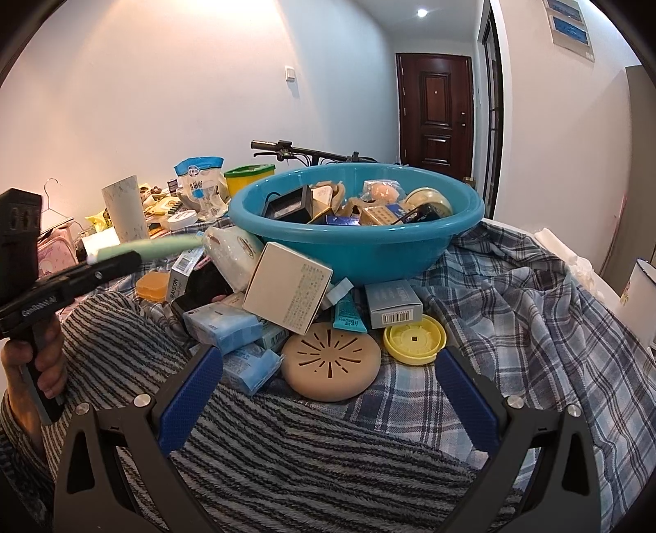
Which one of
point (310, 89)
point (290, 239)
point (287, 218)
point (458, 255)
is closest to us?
point (290, 239)

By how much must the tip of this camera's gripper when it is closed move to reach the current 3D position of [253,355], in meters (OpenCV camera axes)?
(-0.056, 0.025, 0.050)

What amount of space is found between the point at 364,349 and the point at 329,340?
1.27 inches

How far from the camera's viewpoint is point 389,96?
2.751 meters

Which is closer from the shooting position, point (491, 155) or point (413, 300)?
point (413, 300)

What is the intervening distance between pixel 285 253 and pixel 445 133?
4.089 meters

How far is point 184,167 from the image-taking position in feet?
1.531

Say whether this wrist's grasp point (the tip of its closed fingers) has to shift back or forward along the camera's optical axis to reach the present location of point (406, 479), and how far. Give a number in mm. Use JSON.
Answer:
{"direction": "back", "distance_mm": 33}

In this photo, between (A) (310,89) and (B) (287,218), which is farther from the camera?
(A) (310,89)

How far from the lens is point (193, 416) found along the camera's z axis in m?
0.074

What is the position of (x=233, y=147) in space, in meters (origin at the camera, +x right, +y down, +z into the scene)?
(-0.426, -0.576, 0.995)

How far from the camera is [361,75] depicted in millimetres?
1922

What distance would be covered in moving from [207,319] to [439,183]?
382 mm

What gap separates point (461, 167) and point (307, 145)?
9.795 ft

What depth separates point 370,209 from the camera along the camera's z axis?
27.4cm

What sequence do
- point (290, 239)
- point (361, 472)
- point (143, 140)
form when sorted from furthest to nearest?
1. point (143, 140)
2. point (290, 239)
3. point (361, 472)

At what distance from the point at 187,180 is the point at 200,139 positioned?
0.522 m

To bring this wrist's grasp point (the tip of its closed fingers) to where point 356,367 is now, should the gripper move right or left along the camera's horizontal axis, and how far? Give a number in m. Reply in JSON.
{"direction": "right", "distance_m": 0.022}

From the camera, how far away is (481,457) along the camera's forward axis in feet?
0.373

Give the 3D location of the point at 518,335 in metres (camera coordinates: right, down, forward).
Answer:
(0.197, 0.064, 0.199)

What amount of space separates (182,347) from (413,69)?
170.40 inches

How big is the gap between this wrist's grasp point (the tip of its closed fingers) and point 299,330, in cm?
7.3

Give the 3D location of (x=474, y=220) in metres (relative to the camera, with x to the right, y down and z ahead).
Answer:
(0.147, -0.053, 0.217)

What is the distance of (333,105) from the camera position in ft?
5.348

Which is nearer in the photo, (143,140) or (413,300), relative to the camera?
(413,300)

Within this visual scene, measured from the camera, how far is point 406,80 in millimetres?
2893

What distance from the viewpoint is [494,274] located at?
296 mm
